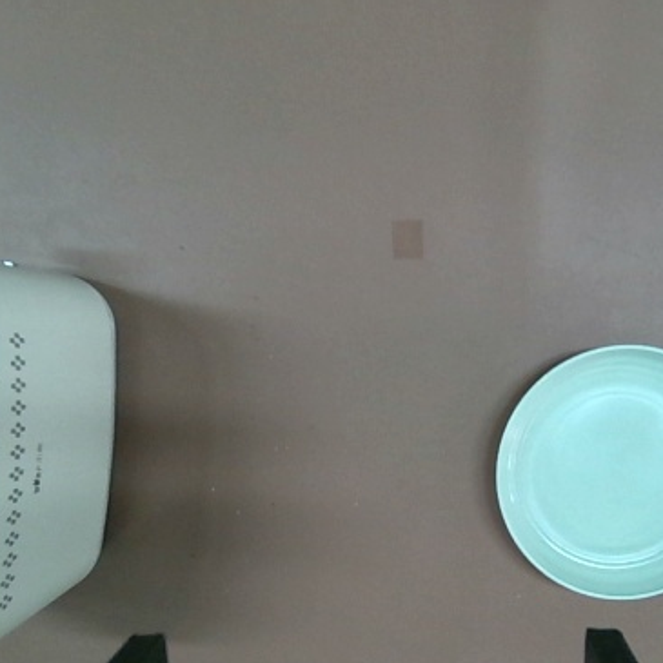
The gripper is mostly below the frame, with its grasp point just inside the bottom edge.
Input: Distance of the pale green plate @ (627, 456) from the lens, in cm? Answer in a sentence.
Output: That's 55.4 centimeters.
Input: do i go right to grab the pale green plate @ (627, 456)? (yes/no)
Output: Yes
